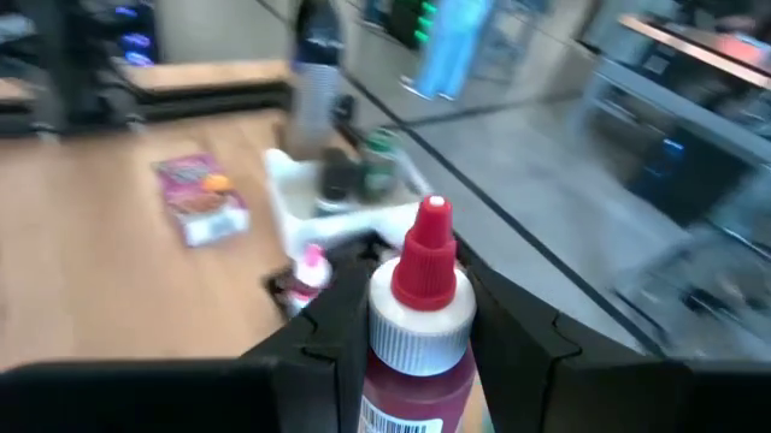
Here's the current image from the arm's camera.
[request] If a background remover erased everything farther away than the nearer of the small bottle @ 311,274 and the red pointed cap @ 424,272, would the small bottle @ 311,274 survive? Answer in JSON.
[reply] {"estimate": "no"}
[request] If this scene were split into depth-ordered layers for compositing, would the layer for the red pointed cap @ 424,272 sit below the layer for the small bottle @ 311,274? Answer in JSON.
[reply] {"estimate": "no"}
